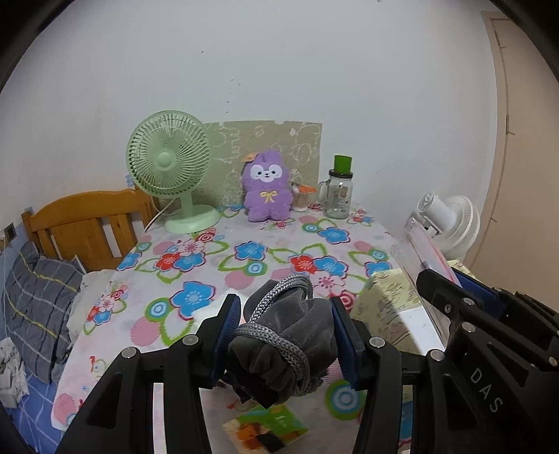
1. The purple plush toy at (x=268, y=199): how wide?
12.1 cm
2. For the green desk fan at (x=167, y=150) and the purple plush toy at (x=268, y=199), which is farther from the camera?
The purple plush toy
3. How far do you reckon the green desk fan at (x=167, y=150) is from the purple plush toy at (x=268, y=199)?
29.6 cm
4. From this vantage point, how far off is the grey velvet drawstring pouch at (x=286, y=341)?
7.6 cm
